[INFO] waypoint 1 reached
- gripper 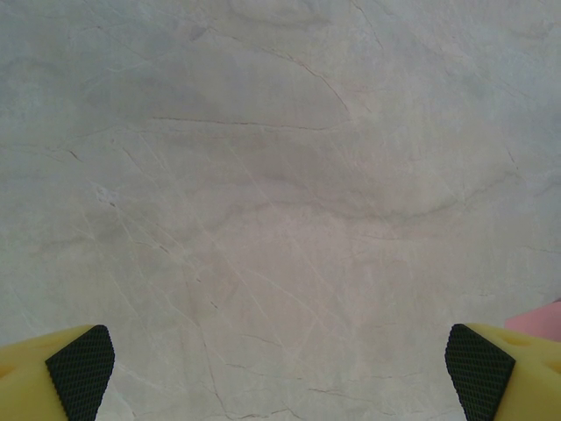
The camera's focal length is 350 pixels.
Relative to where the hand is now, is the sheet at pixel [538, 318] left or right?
right

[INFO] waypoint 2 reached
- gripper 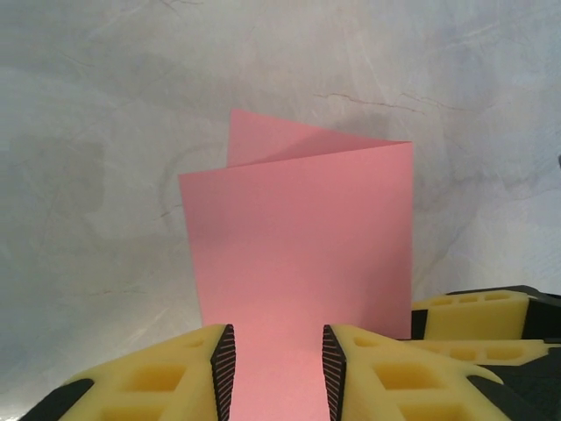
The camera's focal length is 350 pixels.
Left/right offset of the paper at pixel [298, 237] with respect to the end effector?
right by 8 millimetres

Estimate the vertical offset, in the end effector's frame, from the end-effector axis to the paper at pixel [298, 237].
up by 5 millimetres

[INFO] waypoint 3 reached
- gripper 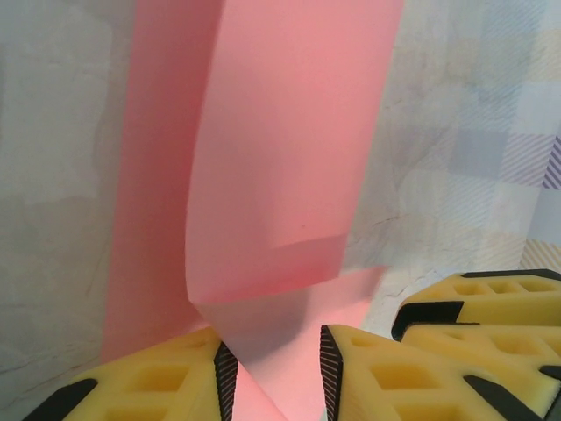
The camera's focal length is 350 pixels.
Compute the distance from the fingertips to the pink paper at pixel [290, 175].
approximately 50 millimetres

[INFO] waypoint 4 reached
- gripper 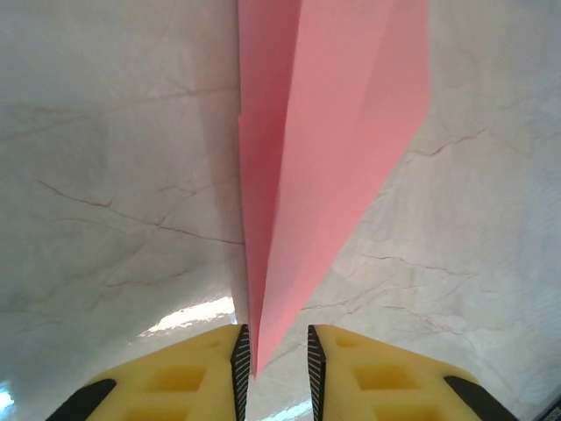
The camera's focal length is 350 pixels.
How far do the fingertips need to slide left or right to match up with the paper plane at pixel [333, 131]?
right by 21 millimetres

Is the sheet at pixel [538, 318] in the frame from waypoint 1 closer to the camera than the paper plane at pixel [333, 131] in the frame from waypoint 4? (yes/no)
no

